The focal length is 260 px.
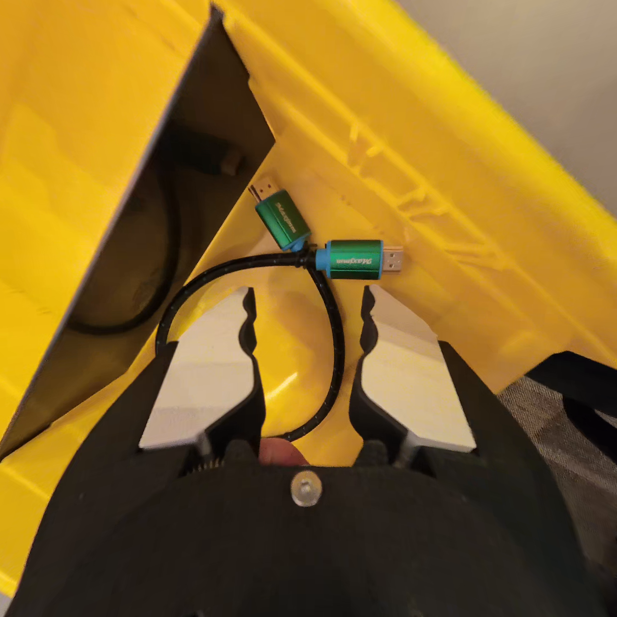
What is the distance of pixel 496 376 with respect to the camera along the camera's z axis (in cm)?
10.8

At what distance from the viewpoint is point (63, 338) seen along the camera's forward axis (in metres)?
0.097

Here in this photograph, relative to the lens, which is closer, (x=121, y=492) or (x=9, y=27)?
(x=121, y=492)

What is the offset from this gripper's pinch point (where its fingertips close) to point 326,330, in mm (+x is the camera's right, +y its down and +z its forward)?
(11, 24, 17)

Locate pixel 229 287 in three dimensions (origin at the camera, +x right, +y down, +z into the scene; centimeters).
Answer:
(-4.9, -1.3, 16.1)

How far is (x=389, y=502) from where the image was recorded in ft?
0.154

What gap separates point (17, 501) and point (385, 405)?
0.164 metres

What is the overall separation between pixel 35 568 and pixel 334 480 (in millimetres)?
52

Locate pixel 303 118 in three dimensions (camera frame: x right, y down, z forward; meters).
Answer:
(-0.002, -0.062, 0.084)

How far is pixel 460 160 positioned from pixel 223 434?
0.080m

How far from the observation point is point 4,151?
155 millimetres

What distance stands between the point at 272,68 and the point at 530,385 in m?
1.167

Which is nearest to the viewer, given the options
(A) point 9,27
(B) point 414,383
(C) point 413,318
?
(B) point 414,383

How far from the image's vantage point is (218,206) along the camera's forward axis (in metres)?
0.128

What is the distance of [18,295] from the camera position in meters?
0.178

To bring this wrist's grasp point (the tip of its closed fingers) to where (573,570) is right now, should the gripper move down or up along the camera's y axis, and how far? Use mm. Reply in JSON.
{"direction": "down", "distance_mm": 53}

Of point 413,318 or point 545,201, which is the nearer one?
point 545,201

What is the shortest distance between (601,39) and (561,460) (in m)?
1.319

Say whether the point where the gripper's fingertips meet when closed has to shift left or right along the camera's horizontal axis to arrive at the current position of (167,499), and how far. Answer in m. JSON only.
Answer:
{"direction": "left", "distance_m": 0.026}

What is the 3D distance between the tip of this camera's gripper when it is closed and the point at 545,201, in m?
0.107

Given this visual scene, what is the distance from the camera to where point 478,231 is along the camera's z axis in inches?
2.59

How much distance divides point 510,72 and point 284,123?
0.107 meters

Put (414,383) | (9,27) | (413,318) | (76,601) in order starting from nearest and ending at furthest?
(76,601)
(414,383)
(413,318)
(9,27)

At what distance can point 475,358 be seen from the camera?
0.117 meters

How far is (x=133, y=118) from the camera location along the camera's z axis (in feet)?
0.464

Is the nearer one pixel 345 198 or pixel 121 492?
pixel 121 492

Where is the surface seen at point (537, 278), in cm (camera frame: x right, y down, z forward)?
(5.8, -0.8, 6.5)
